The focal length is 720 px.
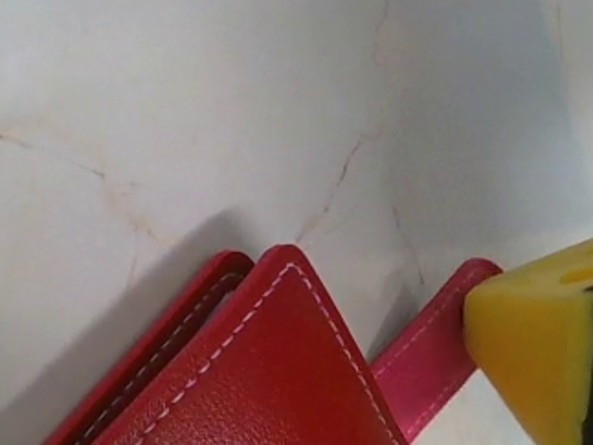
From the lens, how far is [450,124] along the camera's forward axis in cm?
19.5

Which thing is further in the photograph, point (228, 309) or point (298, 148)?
point (298, 148)

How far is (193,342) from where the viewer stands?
100 mm

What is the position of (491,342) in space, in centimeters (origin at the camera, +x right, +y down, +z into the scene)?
(3.9, 2.5, 15.2)

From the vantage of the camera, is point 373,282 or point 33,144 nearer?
point 33,144

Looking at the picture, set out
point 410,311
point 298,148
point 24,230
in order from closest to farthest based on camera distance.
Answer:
point 24,230, point 298,148, point 410,311

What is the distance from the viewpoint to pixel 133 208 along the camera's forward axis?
0.111 m

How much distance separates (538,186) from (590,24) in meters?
0.092

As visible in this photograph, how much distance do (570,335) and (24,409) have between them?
0.296 feet

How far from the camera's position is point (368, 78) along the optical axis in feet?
0.555

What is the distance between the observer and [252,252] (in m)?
0.130

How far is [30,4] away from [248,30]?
4.7cm

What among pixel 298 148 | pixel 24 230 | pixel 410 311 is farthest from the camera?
pixel 410 311

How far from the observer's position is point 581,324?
0.127 metres

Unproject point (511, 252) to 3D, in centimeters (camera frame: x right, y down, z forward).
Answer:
(5.8, 0.9, 21.1)

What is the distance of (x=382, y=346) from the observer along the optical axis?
156mm

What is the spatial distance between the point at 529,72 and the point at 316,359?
15.6cm

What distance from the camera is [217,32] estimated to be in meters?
0.133

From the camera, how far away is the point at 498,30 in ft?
0.748

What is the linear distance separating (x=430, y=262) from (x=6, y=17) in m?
0.112

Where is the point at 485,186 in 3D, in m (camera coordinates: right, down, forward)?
(0.050, -0.009, 0.205)

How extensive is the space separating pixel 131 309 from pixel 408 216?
84 millimetres
